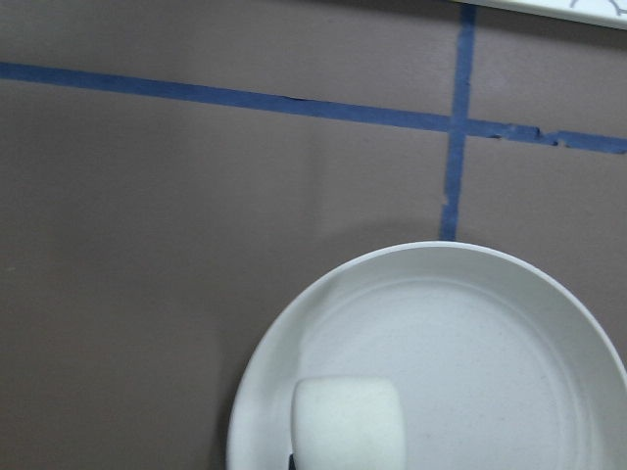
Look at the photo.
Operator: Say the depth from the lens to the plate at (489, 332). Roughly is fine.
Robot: 24cm
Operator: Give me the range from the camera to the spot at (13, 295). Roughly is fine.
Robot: 24cm
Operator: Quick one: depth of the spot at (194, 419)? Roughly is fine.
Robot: 23cm
